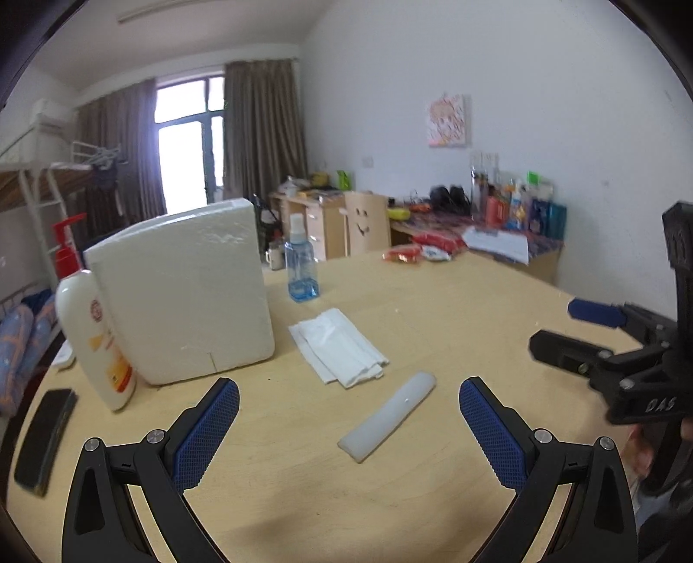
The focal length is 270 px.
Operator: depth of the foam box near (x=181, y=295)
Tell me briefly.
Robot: Looks like 20.4 cm.
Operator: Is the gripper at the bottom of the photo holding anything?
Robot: No, its jaws are open and nothing is held between them.
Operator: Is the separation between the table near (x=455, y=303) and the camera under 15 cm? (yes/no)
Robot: no
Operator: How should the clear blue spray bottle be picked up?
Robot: Grip it gently around the body and keep it upright, without pressing on the top.
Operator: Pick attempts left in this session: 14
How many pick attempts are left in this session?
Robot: There are 14 pick attempts left.
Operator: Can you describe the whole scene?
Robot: A light wooden table stands in a room that looks like a dormitory, with a bunk bed on the left and a curtained window at the back. On the table are bottles, a big white block or box, a folded white cloth or tissue, a pale flat strip and a dark phone-like object. More desks with assorted items line the wall behind, and another black gripper is visible on the right.
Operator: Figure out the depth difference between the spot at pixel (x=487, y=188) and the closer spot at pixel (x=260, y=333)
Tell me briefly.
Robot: I'd say 68.7 cm.
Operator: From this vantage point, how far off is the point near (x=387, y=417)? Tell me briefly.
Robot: 19.3 cm from the camera.
